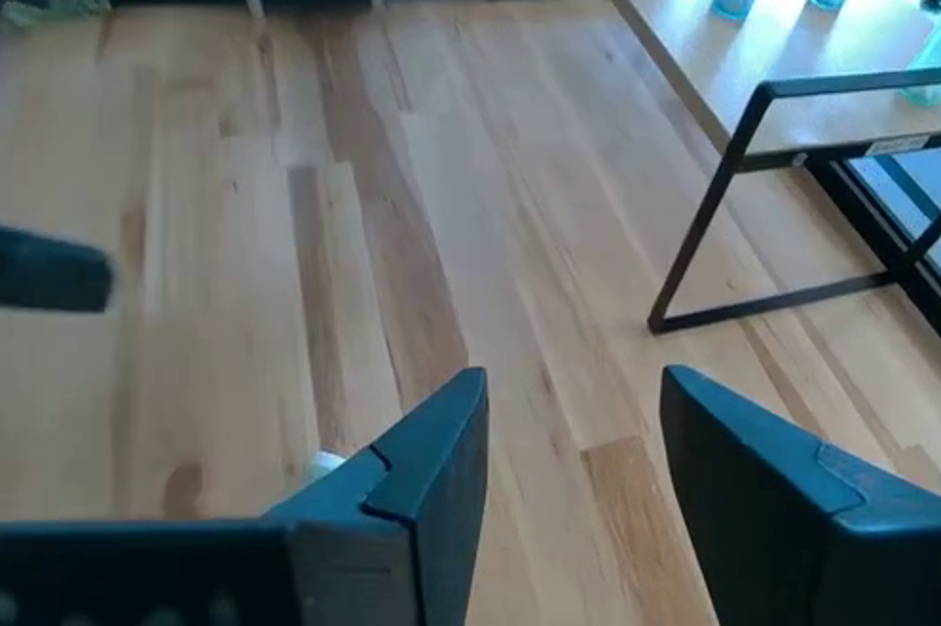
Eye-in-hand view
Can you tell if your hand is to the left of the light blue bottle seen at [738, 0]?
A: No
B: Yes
B
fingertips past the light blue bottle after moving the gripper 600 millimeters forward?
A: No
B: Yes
B
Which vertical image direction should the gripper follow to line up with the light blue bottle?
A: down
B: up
B
